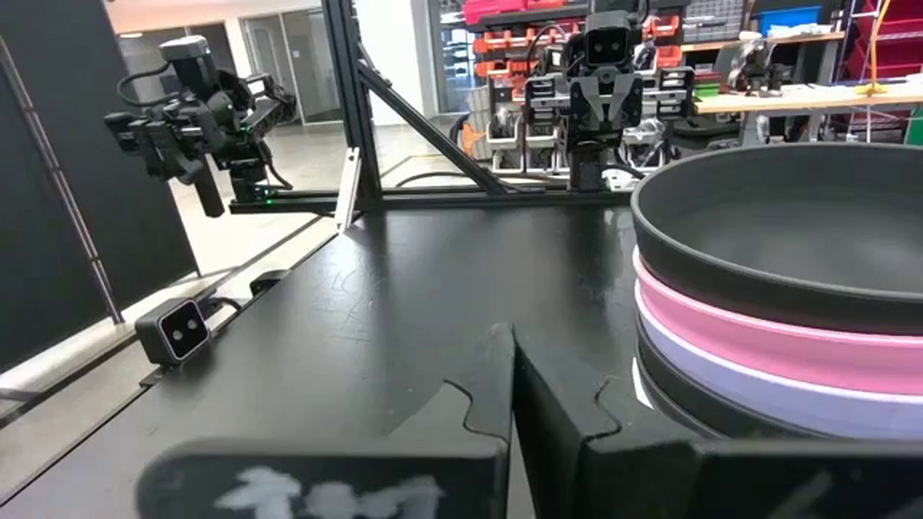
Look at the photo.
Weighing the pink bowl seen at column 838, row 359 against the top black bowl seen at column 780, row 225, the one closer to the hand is the pink bowl.
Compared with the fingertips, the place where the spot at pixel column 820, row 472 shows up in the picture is lower.
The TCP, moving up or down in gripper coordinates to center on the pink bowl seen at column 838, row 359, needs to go 21 mm down.
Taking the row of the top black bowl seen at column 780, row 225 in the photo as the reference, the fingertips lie below it.
